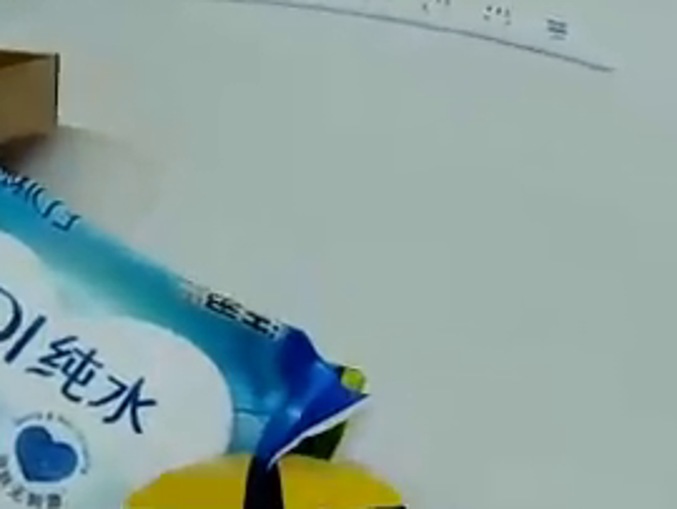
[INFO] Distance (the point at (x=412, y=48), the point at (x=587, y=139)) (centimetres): 11.4
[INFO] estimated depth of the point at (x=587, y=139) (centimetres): 24.6
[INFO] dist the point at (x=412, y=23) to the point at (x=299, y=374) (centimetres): 25.6
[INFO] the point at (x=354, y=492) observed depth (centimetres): 9.0
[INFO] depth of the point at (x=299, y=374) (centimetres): 13.7
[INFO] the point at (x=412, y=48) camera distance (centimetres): 29.2
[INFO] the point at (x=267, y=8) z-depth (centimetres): 32.6
